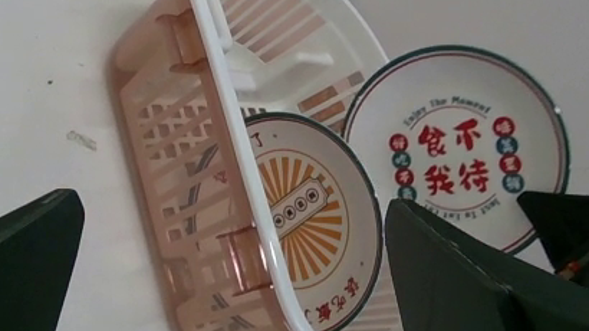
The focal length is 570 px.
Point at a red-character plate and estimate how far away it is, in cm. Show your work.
Pixel: (451, 130)
Endpoints: (355, 99), (566, 177)
Span in pixels = √((566 − 355)² + (177 − 99)²) = 225 px
True span ≈ 18.9 cm
Depth = focal length × true span / span in pixels = 570 × 18.9 / 225 = 47.9 cm
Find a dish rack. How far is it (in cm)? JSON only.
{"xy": [250, 35], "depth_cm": 68.2}
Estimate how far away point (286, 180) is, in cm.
49.8
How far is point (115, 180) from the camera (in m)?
0.529
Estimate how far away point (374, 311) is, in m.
0.524
